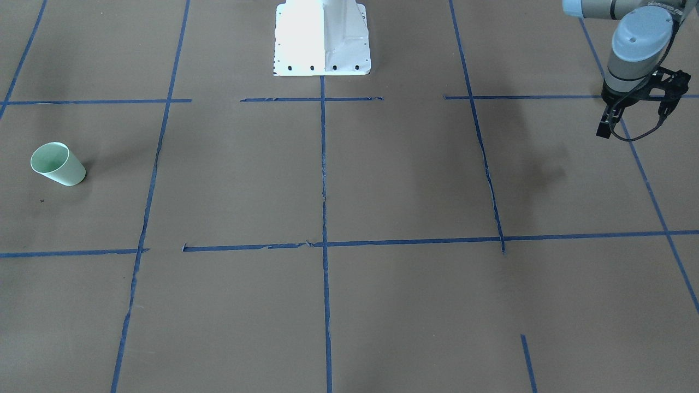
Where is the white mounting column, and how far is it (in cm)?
(313, 37), 100.4 cm
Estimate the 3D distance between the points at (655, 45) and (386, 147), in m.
0.54
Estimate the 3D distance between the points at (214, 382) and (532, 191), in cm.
81.5
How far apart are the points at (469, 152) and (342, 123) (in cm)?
32.9
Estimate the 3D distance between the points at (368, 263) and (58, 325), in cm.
63.2
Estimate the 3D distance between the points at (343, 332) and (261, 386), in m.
0.18
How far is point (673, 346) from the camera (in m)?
0.78
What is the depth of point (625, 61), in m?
0.66
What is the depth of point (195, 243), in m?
0.82
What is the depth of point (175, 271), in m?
0.80
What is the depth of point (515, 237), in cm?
85.8
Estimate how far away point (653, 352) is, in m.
0.77
